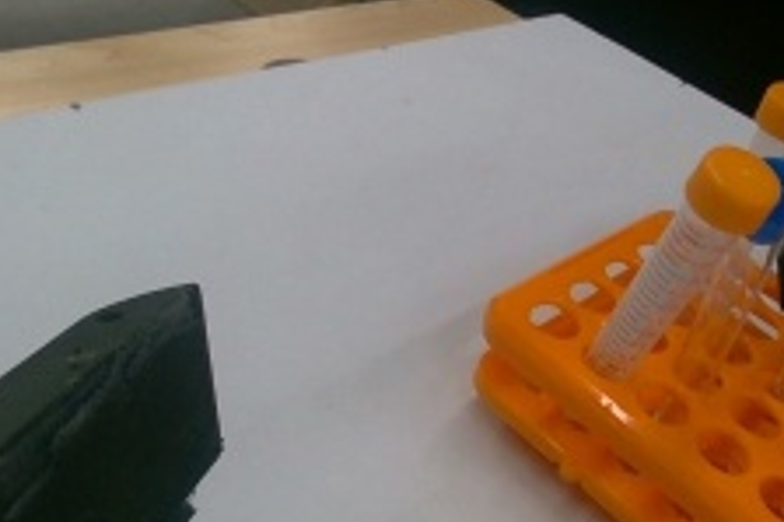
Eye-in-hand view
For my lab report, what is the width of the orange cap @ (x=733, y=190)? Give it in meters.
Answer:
0.019 m
